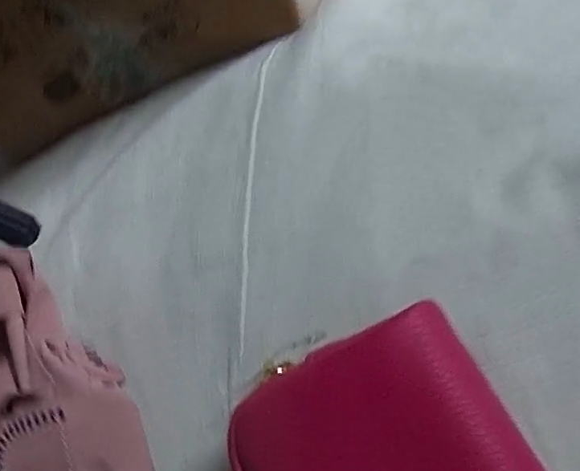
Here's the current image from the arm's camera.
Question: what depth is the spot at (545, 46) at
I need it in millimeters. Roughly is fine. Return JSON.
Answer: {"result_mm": 193}

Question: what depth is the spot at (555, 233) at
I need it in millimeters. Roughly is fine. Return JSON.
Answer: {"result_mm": 149}

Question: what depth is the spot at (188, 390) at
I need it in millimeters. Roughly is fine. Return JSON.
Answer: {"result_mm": 153}

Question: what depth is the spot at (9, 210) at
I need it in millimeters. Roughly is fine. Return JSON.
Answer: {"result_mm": 158}

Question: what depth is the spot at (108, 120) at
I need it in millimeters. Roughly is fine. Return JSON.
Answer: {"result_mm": 228}

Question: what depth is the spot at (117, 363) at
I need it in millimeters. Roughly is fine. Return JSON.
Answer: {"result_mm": 164}

